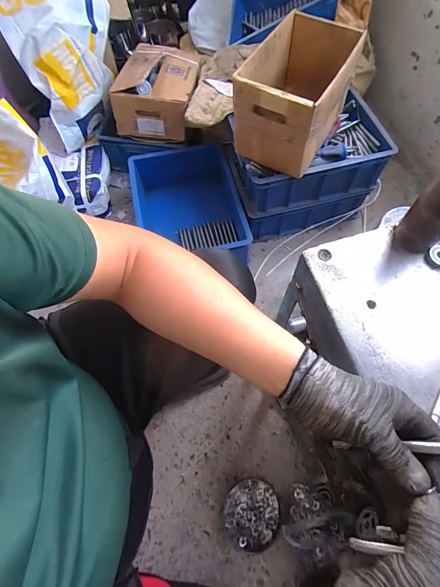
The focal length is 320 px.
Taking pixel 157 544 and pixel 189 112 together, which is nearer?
pixel 157 544

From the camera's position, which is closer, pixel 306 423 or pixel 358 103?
pixel 306 423

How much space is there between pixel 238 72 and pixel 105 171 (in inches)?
23.48

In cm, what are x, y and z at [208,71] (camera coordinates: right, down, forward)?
(-3.4, -69.6, 94.2)

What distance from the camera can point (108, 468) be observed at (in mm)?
372

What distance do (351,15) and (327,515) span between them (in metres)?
1.331

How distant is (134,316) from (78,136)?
86.7 centimetres

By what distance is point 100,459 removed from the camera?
14.37 inches

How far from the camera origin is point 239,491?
768 millimetres

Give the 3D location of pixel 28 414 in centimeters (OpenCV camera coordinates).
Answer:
(-15.5, 9.7, 29.4)

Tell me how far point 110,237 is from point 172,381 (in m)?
0.242

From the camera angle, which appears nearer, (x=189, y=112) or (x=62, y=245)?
(x=62, y=245)

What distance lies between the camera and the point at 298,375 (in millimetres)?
328

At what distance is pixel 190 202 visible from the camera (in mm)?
1130

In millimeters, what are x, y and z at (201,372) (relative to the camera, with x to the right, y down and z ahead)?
(-25, 117, 513)

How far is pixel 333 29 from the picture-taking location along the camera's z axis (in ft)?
2.281

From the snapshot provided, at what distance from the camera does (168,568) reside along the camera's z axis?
0.737 metres

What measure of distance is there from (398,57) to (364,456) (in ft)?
4.160

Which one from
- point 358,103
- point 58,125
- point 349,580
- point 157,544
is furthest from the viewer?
point 58,125

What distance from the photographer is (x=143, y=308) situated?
0.380 metres

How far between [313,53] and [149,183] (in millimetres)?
633

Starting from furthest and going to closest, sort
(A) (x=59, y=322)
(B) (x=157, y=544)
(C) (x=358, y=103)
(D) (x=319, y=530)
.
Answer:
(C) (x=358, y=103)
(B) (x=157, y=544)
(D) (x=319, y=530)
(A) (x=59, y=322)

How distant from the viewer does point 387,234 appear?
0.500 meters
